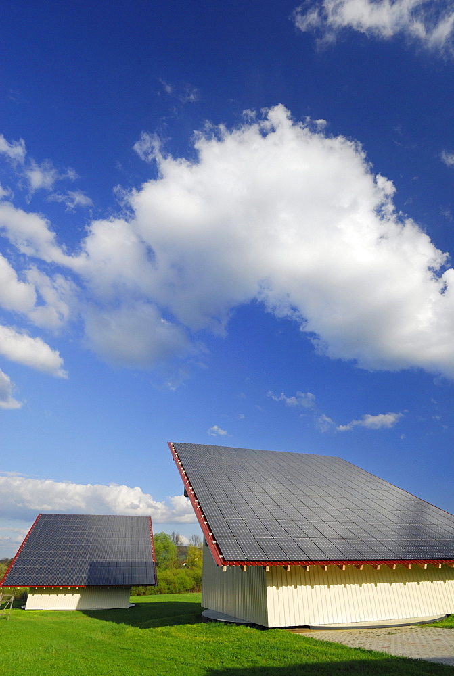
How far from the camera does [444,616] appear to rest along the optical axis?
1742 cm

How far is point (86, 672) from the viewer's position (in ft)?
35.3

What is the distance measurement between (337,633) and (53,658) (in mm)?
9943

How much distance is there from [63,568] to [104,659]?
22.6 metres

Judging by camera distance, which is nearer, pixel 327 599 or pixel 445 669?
pixel 445 669

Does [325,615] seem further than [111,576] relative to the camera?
No

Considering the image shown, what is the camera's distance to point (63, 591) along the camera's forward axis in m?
30.1

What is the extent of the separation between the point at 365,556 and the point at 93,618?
19.1 m

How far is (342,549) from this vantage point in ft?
52.3

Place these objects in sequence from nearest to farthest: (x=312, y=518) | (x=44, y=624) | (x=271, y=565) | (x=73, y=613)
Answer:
(x=271, y=565) < (x=312, y=518) < (x=44, y=624) < (x=73, y=613)

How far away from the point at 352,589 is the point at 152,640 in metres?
8.19

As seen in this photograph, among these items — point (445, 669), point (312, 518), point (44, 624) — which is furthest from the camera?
point (44, 624)

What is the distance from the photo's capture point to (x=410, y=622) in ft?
53.6

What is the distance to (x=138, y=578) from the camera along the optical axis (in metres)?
31.2

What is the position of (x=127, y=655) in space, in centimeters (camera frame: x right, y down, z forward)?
(-315, 1006, 1249)

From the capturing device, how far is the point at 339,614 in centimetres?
1579

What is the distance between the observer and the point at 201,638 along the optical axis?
551 inches

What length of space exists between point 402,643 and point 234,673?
6.43 metres

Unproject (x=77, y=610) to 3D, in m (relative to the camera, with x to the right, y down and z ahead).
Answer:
(-11.34, 20.71, 29.92)

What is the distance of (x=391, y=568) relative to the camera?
16781 millimetres

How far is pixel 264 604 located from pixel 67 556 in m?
24.0

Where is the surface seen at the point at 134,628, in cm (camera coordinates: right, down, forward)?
(-407, 1276, 1731)

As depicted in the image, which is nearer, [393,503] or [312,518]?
[312,518]
